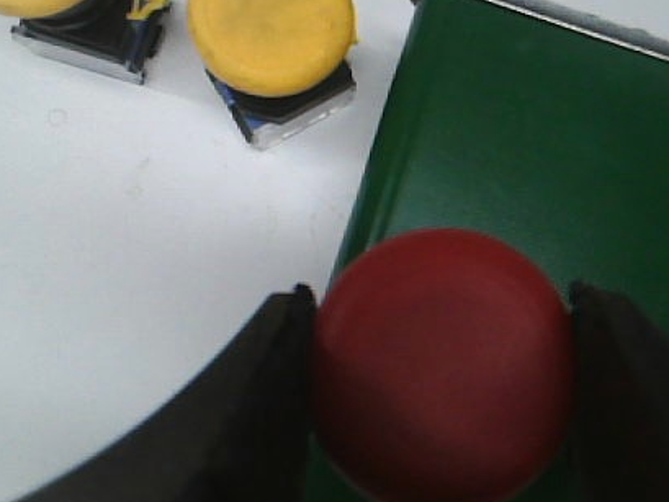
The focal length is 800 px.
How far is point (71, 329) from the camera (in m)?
0.238
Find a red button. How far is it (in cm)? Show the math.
Pixel: (445, 350)
Opposite edges: (313, 372), (573, 372)
Size in the image = 573 - 313 = 260 px
True size: about 3.8 cm
Depth = focal length * true size / size in the image = 800 * 3.8 / 260 = 11.7 cm
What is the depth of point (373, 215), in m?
0.189
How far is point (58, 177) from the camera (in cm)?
24.4
